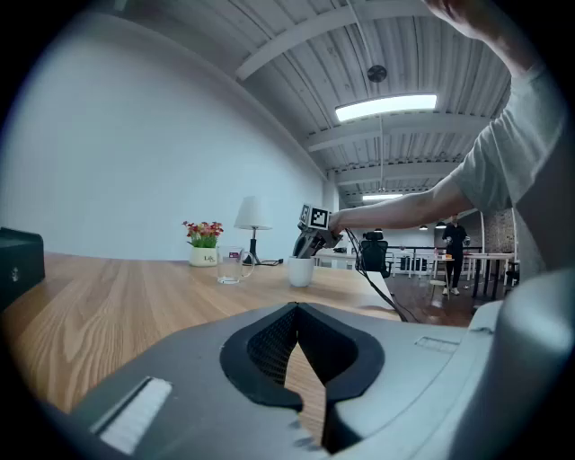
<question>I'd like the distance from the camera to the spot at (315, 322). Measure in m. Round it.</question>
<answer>0.07</answer>
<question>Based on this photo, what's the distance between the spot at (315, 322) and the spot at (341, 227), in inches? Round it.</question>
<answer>15</answer>
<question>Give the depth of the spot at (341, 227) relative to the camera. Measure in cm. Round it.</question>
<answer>42</answer>
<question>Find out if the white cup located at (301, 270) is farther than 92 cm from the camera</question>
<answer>No.</answer>
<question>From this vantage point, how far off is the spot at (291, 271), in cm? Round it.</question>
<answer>38</answer>
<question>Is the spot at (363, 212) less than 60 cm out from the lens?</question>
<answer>Yes.</answer>
